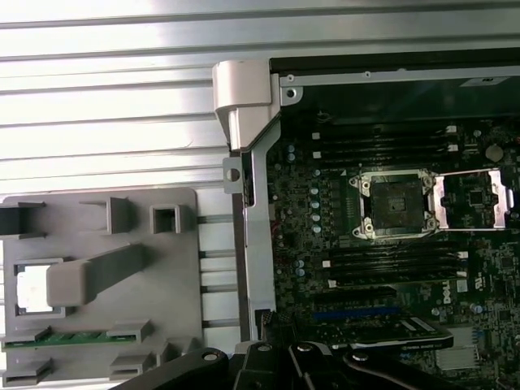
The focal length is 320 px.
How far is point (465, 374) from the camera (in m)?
0.351
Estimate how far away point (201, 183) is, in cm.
37.2
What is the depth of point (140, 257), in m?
0.359
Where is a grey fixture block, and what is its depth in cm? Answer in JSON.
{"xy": [76, 280], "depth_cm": 22.3}
